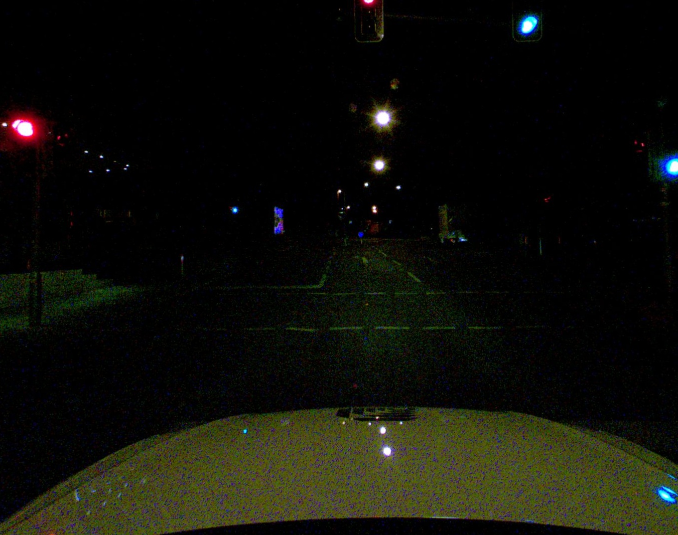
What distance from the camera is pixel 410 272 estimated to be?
53.4ft

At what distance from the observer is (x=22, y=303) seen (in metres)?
9.77

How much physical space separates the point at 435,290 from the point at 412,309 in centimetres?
289

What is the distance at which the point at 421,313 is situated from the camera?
28.8ft

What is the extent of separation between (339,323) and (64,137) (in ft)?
17.4

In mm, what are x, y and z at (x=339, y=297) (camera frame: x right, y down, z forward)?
(44, 642, 10898)

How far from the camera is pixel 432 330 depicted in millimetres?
7281

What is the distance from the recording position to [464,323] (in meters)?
7.60

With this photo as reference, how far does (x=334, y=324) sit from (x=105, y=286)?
729cm

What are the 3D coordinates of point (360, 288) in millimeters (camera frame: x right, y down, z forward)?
(578, 515, 12172)

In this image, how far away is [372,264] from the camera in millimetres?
19467

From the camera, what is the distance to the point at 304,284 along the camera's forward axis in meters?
13.5

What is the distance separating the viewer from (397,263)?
66.2ft

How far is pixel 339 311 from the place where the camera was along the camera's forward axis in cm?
894

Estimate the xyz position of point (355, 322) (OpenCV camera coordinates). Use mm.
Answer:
(294, 865, 7856)
